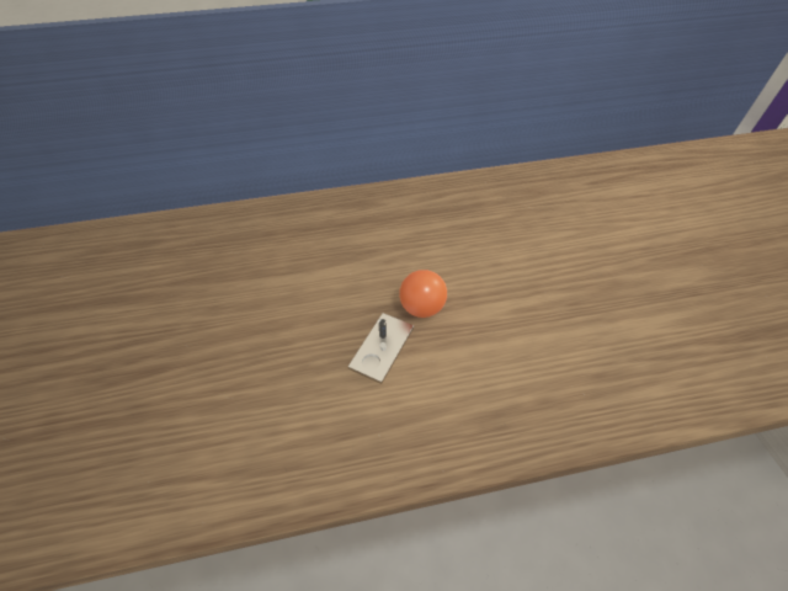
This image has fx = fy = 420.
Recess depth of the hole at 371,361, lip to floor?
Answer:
Approx. 0.6cm.
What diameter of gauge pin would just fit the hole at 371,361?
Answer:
Approx. 2.5cm.
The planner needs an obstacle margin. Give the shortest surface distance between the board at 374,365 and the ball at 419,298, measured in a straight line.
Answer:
Approx. 1.3cm.
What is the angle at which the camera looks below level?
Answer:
Approx. 51 deg.
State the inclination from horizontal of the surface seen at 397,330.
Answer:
Approx. 0 deg.
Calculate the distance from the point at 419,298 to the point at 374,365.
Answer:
Approx. 10.6cm.
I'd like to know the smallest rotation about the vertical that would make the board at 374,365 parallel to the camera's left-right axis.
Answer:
Approx. 63 deg.
